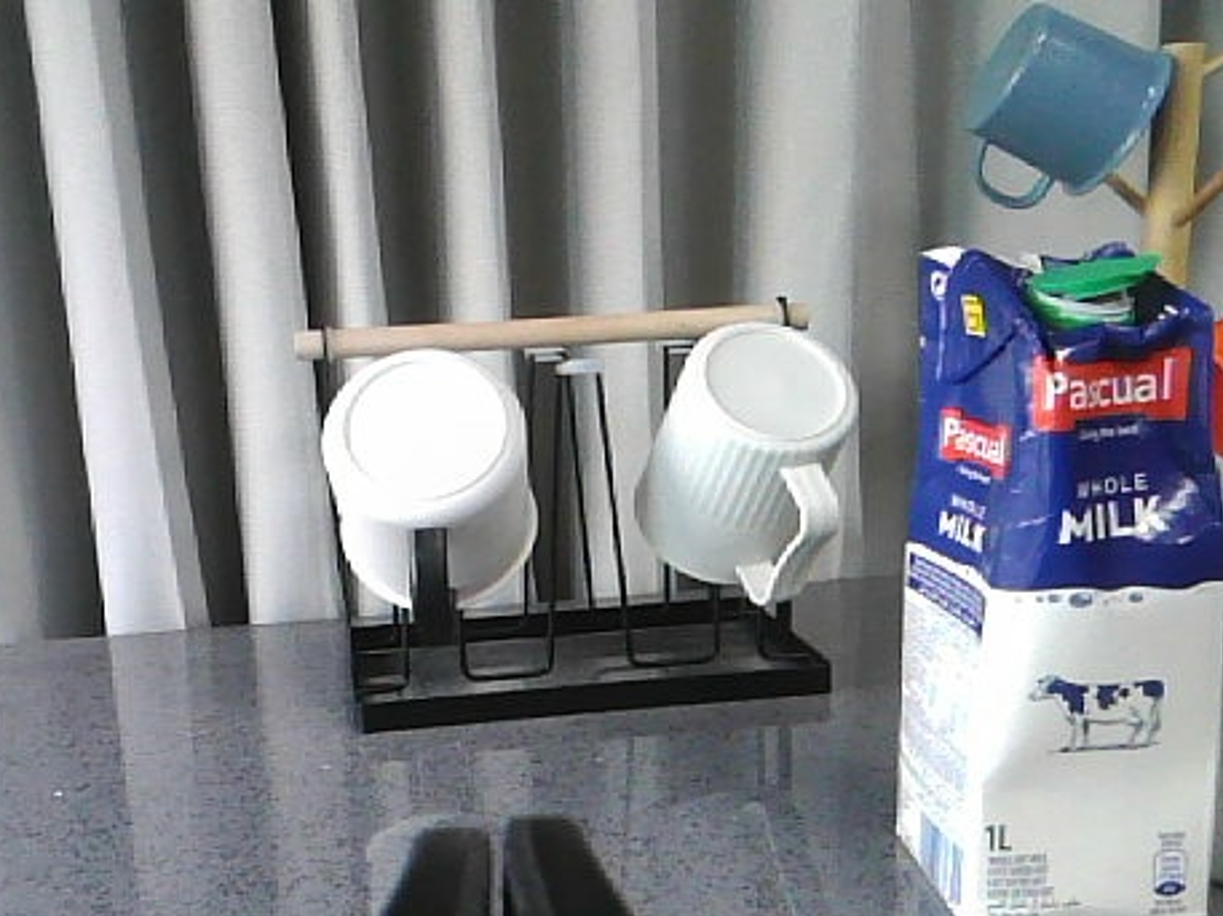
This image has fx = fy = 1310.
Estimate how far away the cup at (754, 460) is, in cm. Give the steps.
Physical size: about 11.9 cm
Edges: (709, 583), (802, 335)
Apparent size = sqrt((802 - 709)^2 + (583 - 335)^2) = 265 px
Depth = focal length * physical size / apparent size = 1310 * 11.9 / 265 = 58.8 cm
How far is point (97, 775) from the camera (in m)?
0.561
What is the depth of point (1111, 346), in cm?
35.6
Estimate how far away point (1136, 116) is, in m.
0.624
